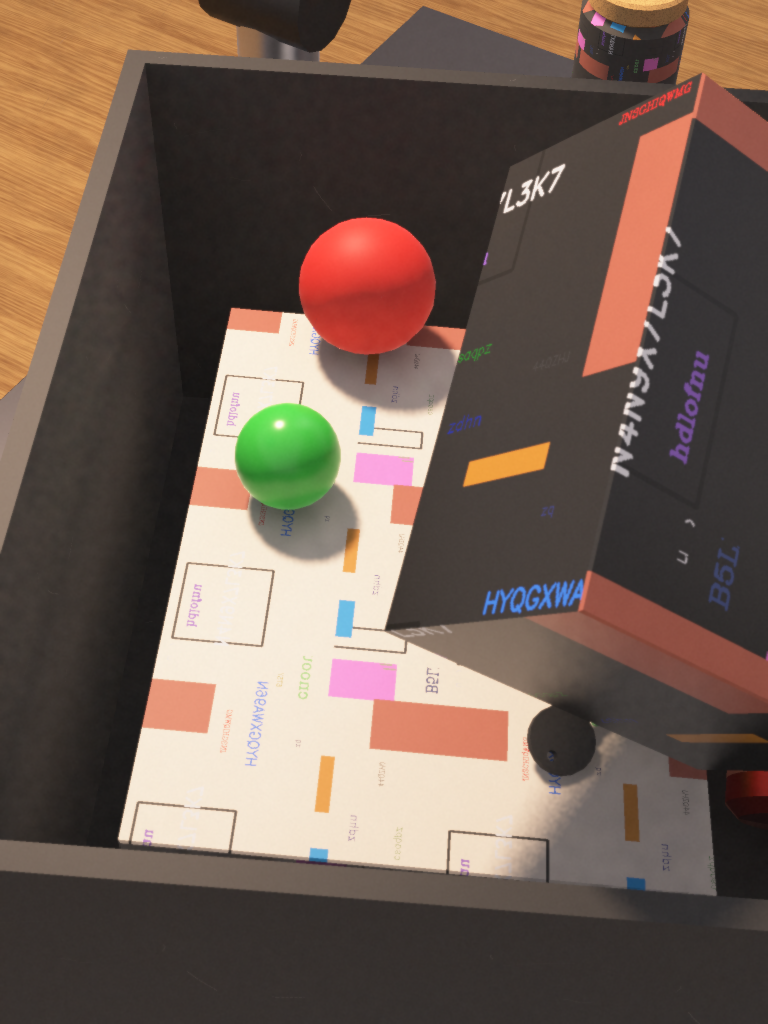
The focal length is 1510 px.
need width of the ball
A. 4.1 cm
B. 2.3 cm
C. 1.3 cm
Answer: A.
Using depth, how far is the key seen at [561, 741] from the ball seen at [287, 456]?
A. 15.2 cm
B. 24.6 cm
Answer: A.
